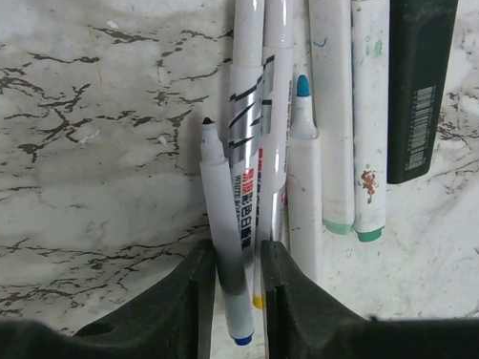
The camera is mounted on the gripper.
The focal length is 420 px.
Prompt: Of the uncapped marker and the black highlighter, which do my fingertips lie closer to? Answer in a sentence.
Response: The uncapped marker is the nearer one.

